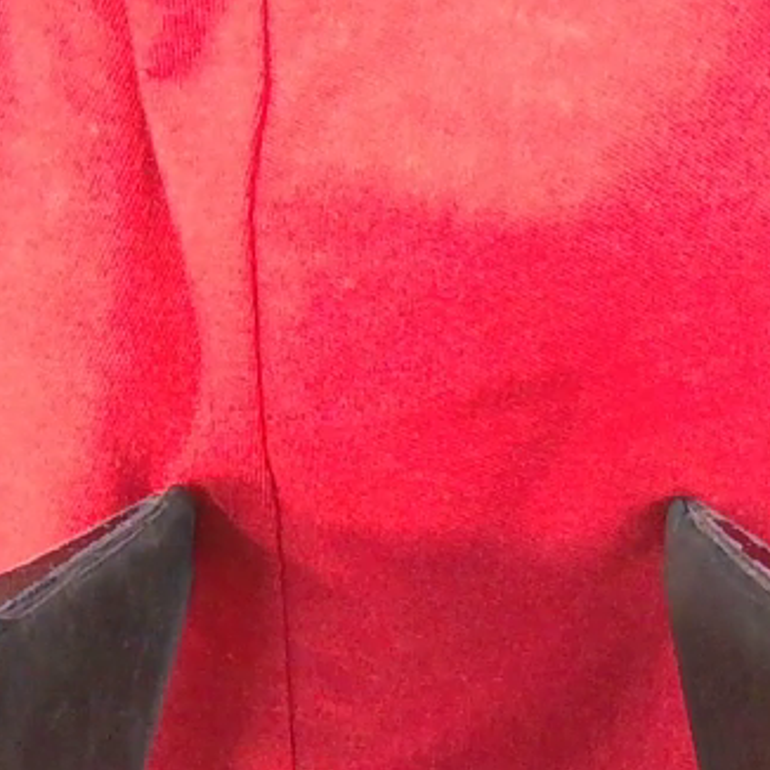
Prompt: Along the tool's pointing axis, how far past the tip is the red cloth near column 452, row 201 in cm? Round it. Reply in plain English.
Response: 3 cm ahead.

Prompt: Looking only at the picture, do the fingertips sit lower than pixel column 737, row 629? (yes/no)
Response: No.

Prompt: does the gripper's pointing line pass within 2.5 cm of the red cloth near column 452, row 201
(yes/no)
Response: no

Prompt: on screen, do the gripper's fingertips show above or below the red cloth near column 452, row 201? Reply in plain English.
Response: The gripper's fingertips appear below the red cloth near column 452, row 201 in the photo.

